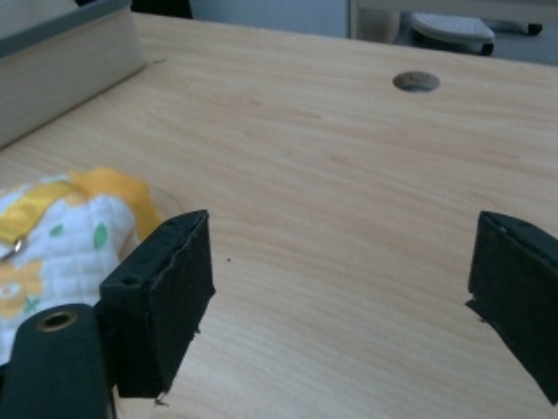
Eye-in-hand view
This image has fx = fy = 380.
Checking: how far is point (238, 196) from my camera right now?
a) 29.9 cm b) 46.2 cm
a
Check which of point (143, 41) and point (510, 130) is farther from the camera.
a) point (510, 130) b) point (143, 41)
b
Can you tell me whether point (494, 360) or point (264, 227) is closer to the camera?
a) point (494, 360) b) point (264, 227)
a
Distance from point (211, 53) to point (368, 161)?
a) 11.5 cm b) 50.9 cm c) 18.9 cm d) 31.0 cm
d
